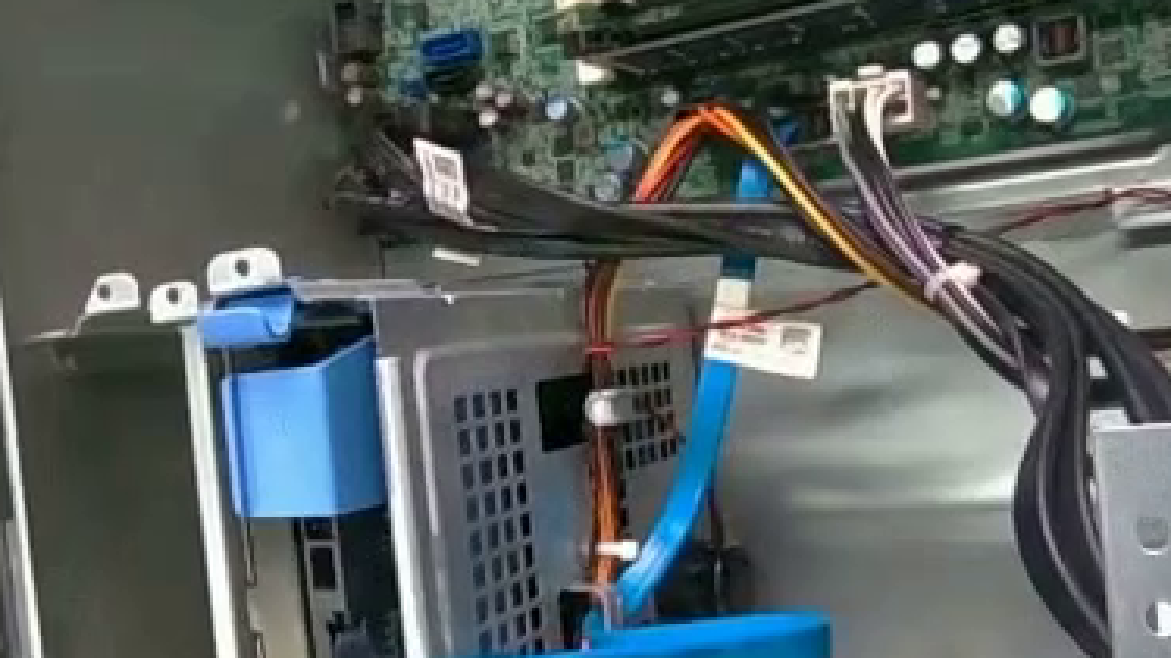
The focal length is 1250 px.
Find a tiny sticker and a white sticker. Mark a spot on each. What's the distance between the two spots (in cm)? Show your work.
Tiny sticker: at (449, 195), depth ≈ 28.7 cm
White sticker: at (781, 349), depth ≈ 27.6 cm
Difference in the image plane ≈ 8.2 cm
Depth difference = 28.7 − 27.6 = 1.1 cm
Straight-line distance = √(difference in the image plane² + depth difference²) = √(8.2² + 1.1²) = 8.3 cm
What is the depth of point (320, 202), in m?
0.361
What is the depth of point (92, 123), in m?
0.275
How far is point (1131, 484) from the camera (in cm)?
14.8
